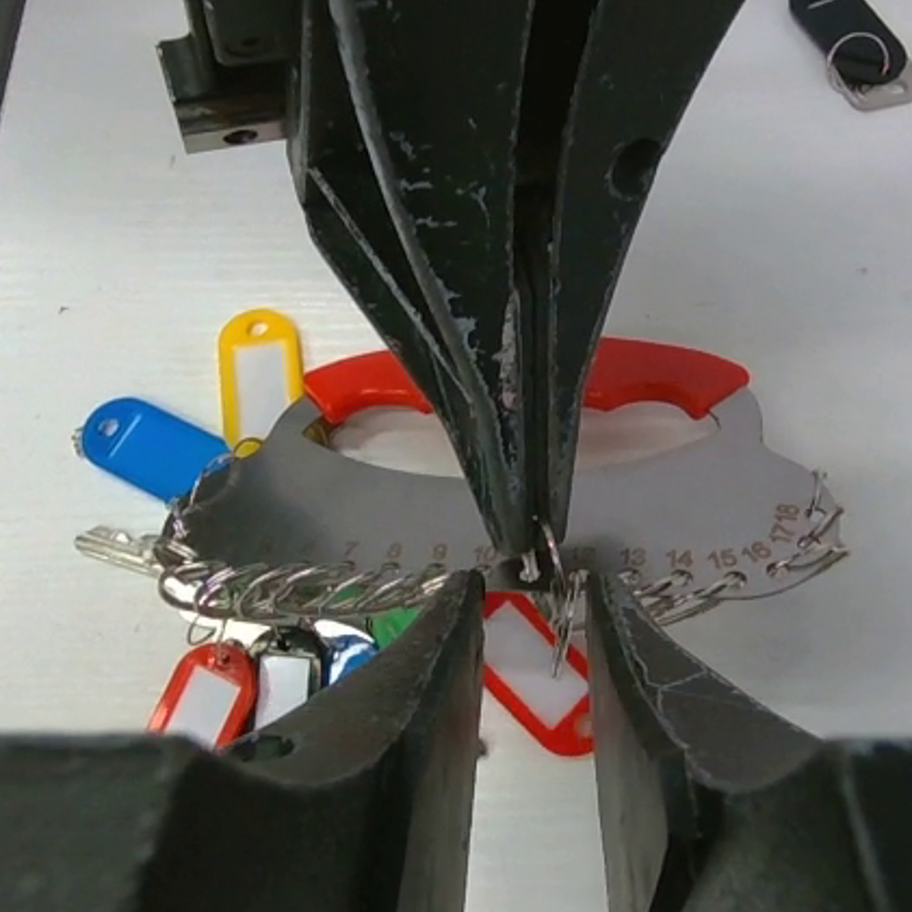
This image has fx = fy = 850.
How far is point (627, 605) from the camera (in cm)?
12.4
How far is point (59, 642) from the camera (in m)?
0.216
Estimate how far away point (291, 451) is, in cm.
21.1
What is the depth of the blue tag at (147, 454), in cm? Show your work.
Actual size ≈ 2.2 cm
Endpoints: (132, 484), (168, 413)
Size in the image = √((168 − 132)² + (484 − 413)²) = 80 px
Depth = focal length × actual size ÷ size in the image = 850 × 2.2 ÷ 80 = 23.4 cm
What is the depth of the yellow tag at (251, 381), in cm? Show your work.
Actual size ≈ 2.4 cm
Endpoints: (219, 381), (302, 381)
Size in the image = 302 − 219 = 83 px
Depth = focal length × actual size ÷ size in the image = 850 × 2.4 ÷ 83 = 24.6 cm
